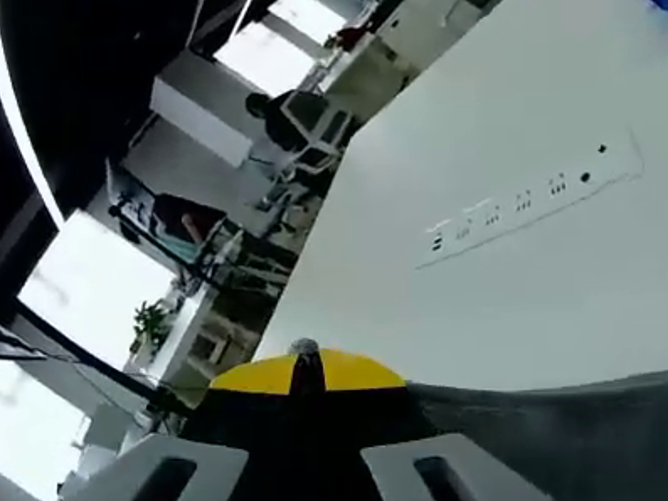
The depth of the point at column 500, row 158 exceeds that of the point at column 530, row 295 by 5in.
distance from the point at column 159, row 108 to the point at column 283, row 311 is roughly 182in
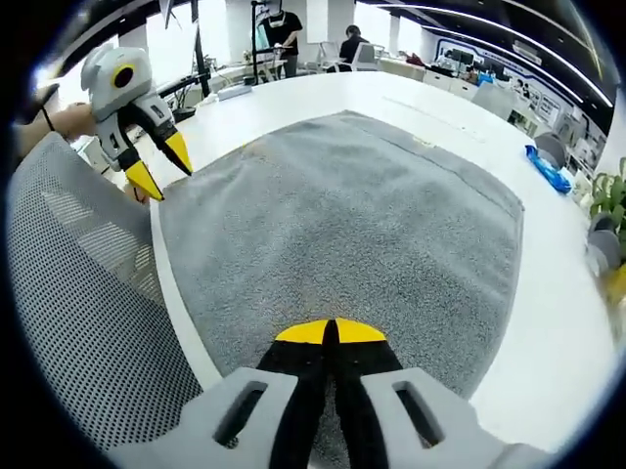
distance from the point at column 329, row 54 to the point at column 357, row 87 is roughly 115in
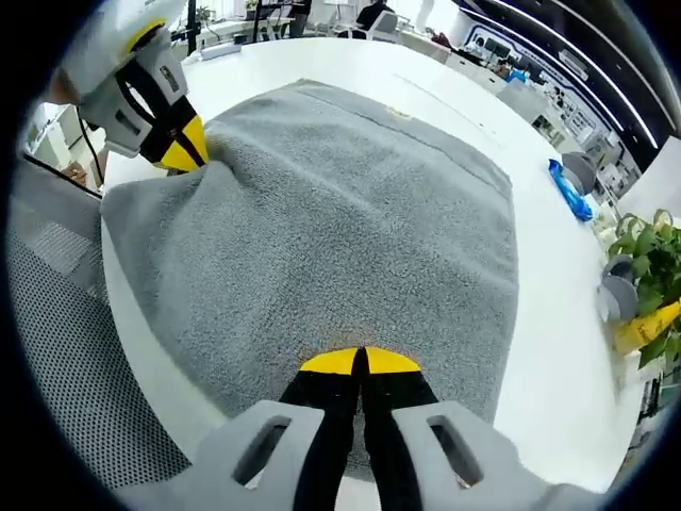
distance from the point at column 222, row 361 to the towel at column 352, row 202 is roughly 5in
